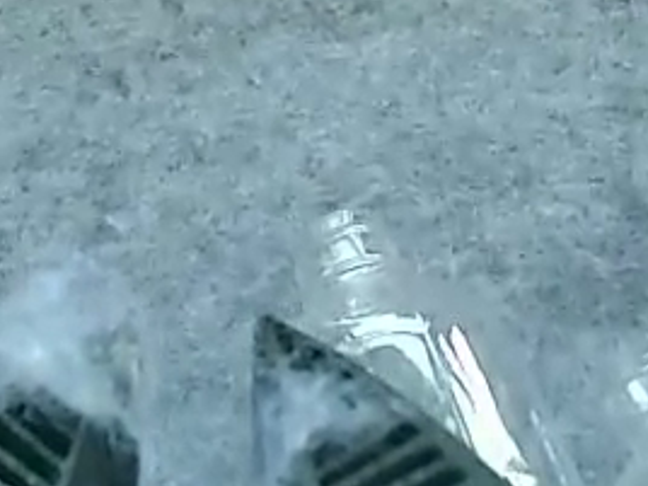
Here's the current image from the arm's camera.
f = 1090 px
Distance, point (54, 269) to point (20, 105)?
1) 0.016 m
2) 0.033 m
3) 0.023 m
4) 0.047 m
4
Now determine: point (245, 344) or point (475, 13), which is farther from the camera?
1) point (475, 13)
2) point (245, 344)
1
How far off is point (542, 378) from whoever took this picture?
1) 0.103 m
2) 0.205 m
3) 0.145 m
2
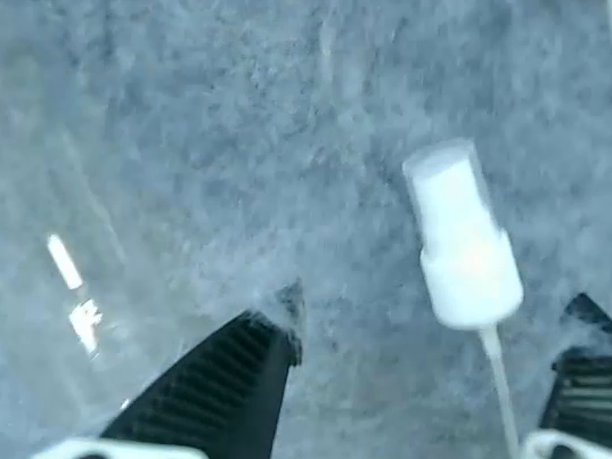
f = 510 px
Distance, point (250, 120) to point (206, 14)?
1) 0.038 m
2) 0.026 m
2
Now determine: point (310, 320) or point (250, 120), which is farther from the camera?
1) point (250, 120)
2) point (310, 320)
2
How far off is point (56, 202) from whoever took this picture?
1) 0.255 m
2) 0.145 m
2
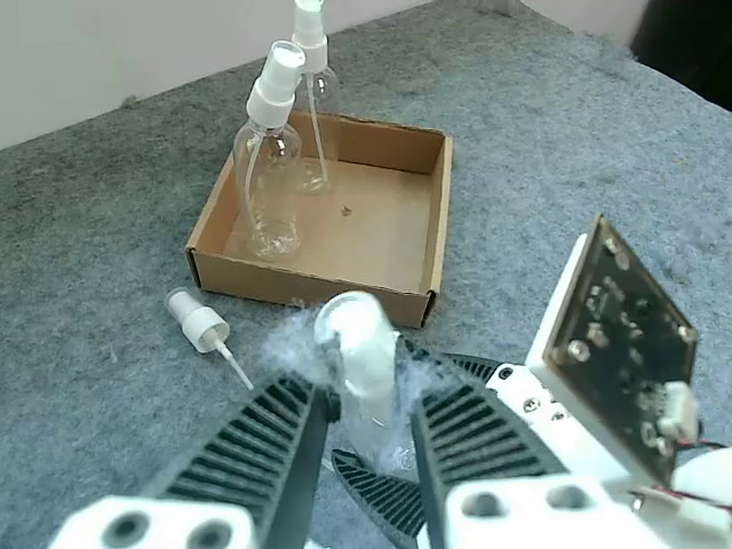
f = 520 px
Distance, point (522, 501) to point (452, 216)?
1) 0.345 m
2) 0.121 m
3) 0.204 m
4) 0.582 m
1
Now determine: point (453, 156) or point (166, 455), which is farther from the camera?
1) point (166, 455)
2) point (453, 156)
2
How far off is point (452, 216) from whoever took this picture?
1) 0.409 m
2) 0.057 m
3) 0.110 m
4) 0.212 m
1
